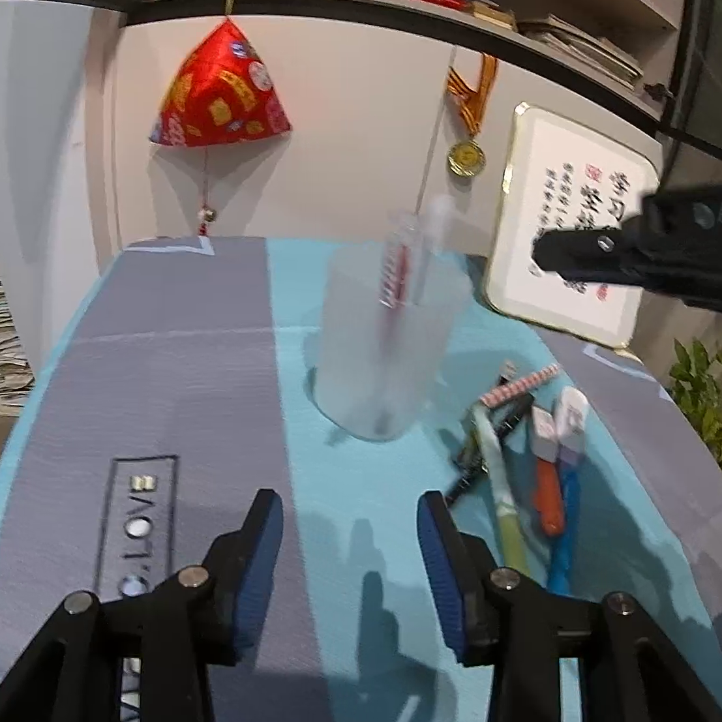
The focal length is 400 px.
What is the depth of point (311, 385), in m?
0.265
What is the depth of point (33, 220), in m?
0.445
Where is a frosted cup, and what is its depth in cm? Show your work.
Location: (379, 359)
Opposite edges: (321, 330), (443, 357)
Size in the image = sqrt((443 - 321)^2 + (357 - 330)^2) = 125 px
Actual size ≈ 6.7 cm
Distance from the camera = focal length * actual size / size in the image = 400 * 6.7 / 125 = 21.4 cm
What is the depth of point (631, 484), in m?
0.241
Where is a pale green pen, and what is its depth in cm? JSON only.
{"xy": [510, 535], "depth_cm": 19.0}
